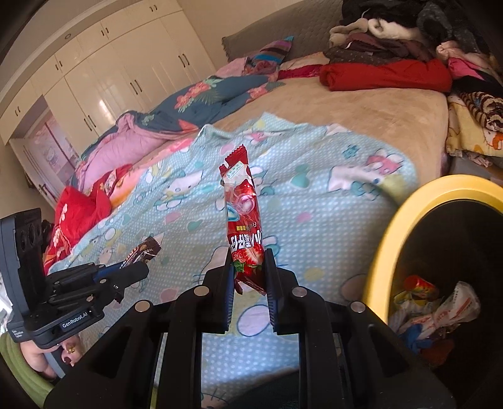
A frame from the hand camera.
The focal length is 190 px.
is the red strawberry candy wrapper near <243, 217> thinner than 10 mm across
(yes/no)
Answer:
No
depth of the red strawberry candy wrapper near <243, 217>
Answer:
Depth: 122 mm.
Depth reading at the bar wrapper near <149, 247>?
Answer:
Close to 172 mm.
